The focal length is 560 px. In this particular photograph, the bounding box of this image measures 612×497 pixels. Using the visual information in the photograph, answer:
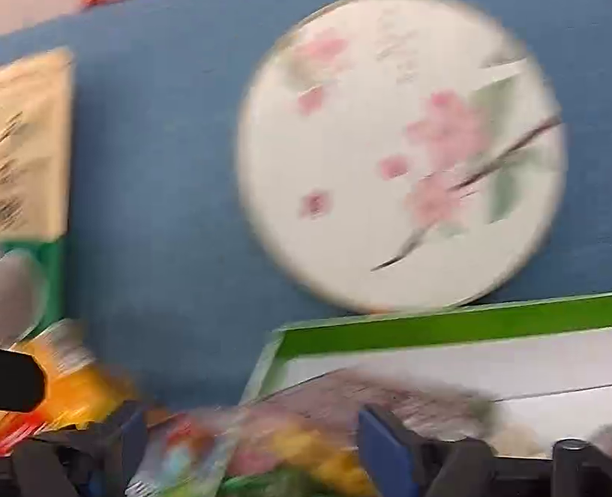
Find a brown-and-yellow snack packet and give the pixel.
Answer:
[370, 395]

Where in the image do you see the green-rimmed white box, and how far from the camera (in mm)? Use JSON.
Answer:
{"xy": [475, 319], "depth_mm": 336}

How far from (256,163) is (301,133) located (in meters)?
0.036

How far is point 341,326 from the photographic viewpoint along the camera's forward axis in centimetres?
34.8

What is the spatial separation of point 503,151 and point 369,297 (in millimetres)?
124

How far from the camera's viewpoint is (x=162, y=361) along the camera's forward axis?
1.319ft

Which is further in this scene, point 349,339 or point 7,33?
point 7,33

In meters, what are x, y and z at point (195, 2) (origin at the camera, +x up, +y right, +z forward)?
(0.197, -0.085, 0.409)

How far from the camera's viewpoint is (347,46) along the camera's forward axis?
1.081 ft

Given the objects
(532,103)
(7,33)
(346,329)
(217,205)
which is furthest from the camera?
(7,33)

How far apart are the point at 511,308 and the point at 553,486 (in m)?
0.272

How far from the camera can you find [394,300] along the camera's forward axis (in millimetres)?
351

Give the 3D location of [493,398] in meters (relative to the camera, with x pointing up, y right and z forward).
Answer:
(-0.096, 0.124, 0.341)

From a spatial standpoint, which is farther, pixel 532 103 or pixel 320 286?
pixel 320 286

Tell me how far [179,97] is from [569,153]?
0.917ft

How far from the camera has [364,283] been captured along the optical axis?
354 mm

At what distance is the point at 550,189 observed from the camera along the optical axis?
1.043 feet

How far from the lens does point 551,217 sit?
0.338m

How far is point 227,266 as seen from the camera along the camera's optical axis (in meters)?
0.387
